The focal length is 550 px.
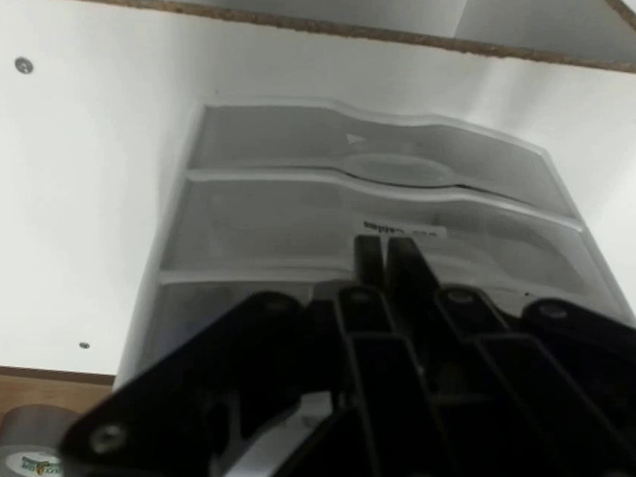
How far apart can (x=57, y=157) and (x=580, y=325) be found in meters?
0.246

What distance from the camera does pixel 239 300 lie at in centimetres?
16.6

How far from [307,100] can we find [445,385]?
0.527 feet

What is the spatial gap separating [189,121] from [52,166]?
78 mm

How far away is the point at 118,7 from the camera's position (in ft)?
0.713

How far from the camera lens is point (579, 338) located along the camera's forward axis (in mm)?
116

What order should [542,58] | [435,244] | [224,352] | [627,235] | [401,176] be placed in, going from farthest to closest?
[627,235] → [542,58] → [401,176] → [435,244] → [224,352]

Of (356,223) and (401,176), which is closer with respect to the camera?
(356,223)

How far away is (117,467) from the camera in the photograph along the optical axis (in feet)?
0.255

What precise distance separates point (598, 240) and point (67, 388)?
522mm

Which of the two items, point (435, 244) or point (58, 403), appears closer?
point (435, 244)

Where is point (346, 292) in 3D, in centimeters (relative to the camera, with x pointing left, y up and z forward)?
(-0.7, -1.3, 13.0)

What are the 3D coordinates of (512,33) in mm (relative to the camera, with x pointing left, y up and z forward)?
(-136, 144, 395)

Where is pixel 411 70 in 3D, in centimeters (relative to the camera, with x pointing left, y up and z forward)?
(-4.1, 7.4, 24.4)

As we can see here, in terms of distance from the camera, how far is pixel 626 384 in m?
0.110

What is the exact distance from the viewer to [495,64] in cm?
24.5

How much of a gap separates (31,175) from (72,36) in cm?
8.7

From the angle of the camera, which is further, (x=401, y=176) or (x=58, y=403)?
(x=58, y=403)

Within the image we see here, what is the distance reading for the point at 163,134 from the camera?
0.262 m

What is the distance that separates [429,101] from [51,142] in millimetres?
182

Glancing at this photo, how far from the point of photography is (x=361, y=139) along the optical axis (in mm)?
237

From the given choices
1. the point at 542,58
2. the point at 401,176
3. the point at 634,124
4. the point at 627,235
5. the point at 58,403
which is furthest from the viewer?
the point at 58,403

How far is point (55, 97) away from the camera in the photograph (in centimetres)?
24.5
